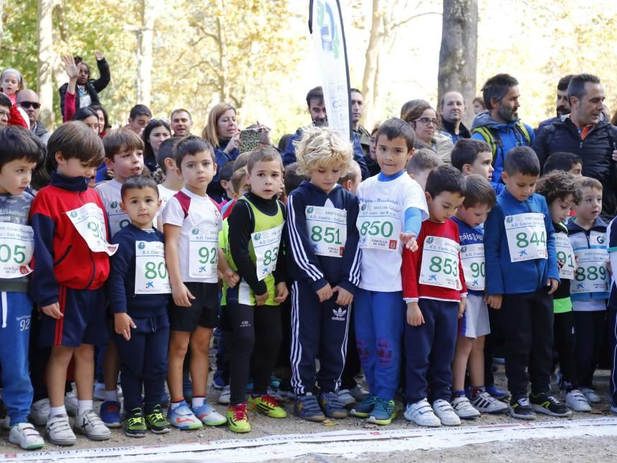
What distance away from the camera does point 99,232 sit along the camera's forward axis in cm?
506

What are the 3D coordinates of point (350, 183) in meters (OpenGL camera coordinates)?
(0.33, 0.37, -6.40)

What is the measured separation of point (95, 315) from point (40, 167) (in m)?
1.11

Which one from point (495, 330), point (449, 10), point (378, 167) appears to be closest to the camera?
point (495, 330)

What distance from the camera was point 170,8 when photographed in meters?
37.8

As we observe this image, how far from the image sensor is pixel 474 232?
238 inches

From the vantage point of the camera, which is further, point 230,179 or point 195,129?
point 195,129

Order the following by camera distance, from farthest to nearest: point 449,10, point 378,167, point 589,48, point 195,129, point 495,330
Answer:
point 195,129, point 589,48, point 449,10, point 378,167, point 495,330

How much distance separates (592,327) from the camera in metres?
6.49

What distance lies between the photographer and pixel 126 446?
4907 mm

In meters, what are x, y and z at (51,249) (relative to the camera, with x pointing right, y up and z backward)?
(-1.55, -0.11, -4.93)

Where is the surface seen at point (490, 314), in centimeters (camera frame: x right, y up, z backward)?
(140, -64, -630)

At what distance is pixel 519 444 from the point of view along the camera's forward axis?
523 cm

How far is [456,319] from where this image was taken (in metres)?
5.78

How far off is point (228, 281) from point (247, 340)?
425 mm

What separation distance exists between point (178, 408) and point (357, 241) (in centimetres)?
167

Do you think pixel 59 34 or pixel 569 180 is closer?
pixel 569 180

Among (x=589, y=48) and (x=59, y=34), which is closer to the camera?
(x=589, y=48)

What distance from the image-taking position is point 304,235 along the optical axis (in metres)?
5.64

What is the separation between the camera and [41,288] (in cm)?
484

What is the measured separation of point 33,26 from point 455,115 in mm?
26006

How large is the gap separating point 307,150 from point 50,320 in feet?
6.71

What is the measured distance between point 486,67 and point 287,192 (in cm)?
3250
